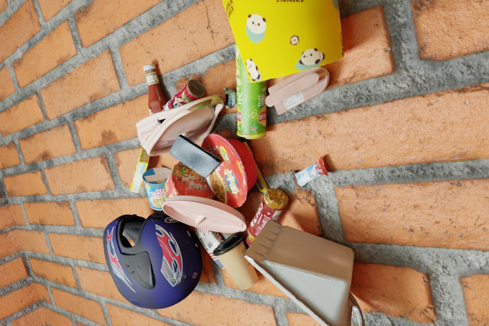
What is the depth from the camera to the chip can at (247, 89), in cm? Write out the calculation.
Edge pixels: (237, 45), (239, 136)
Real size across the line of sight ≈ 20.8 cm
Size in the image = sqrt((239 - 237)^2 + (136 - 45)^2) = 91 px
Focal length ≈ 420 px
Depth = focal length * real size / size in the image = 420 * 20.8 / 91 = 96.0 cm
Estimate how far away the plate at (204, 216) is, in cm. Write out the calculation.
Edge pixels: (161, 206), (246, 226)
Real size across the line of sight ≈ 23.0 cm
Size in the image = sqrt((246 - 161)^2 + (226 - 206)^2) = 87 px
Depth = focal length * real size / size in the image = 420 * 23.0 / 87 = 111.0 cm
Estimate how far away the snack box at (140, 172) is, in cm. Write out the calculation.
Edge pixels: (146, 151), (134, 192)
Real size across the line of sight ≈ 13.8 cm
Size in the image = sqrt((146 - 134)^2 + (192 - 151)^2) = 43 px
Depth = focal length * real size / size in the image = 420 * 13.8 / 43 = 134.8 cm
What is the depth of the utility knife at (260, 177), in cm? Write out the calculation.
Edge pixels: (240, 137), (266, 193)
Real size across the line of sight ≈ 15.3 cm
Size in the image = sqrt((266 - 240)^2 + (193 - 137)^2) = 62 px
Depth = focal length * real size / size in the image = 420 * 15.3 / 62 = 103.6 cm
